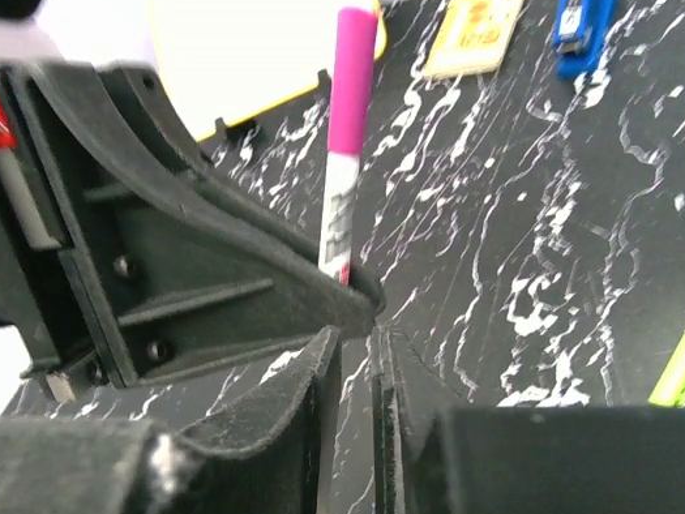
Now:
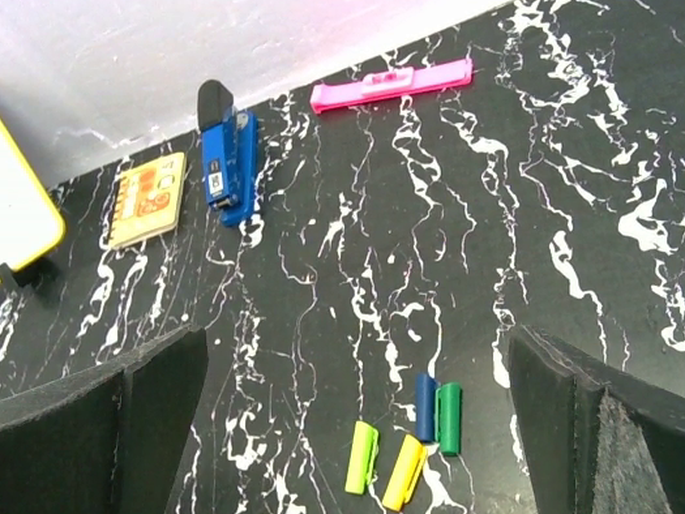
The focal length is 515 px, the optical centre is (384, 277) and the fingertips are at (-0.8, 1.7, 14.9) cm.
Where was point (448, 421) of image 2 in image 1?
out of view
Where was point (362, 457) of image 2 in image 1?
[681, 374]
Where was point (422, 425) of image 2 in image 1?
out of view
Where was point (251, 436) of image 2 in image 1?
[539, 305]
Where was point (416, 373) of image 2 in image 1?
out of view
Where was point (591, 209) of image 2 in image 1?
out of view
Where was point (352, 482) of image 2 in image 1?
[661, 394]
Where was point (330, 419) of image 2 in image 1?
[643, 319]
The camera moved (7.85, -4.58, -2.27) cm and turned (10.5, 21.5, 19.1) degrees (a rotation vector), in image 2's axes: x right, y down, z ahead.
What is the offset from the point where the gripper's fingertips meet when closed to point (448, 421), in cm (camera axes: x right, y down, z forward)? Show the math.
Match in image 1: out of view, so can't triangulate
Depth ≈ 30.1 cm
Right of the camera = (x - centre x) · depth / focal length = (448 - 384) · 30.1 / 515 = 3.7 cm
Down from the camera = (y - centre y) · depth / focal length = (421 - 277) · 30.1 / 515 = 8.4 cm
Offset = (right, down, depth) - fingertips = (3.7, 8.4, 30.1) - (-0.8, 1.7, 14.9) = (4.5, 6.7, 15.2) cm
Between the fingers? no
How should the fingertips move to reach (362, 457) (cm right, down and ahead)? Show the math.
Match in image 1: (681, 374)
Lens distortion: small
With the camera's turn undone = (681, 374) rotated by (-10.5, -21.5, -19.1) degrees = (497, 391)
Parallax in x = 497 - 362 = 135 px
Pixels from centre = 497 - 384 = 113 px
Depth = (focal length · move right - pixels from centre · move ahead) / parallax = (515 · 7.85 - 113 · (-2.27)) / 135 = (4042.75 - (-256.51)) / 135 = 4299.26 / 135 = 31.8 cm
Right of the camera = (x - centre x) · depth / focal length = (362 - 384) · 31.8 / 515 = -1.4 cm
Down from the camera = (y - centre y) · depth / focal length = (457 - 277) · 31.8 / 515 = 11.1 cm
Offset = (right, down, depth) - fingertips = (-1.4, 11.1, 31.8) - (-0.8, 1.7, 14.9) = (-0.6, 9.4, 16.9) cm
Between the fingers? no
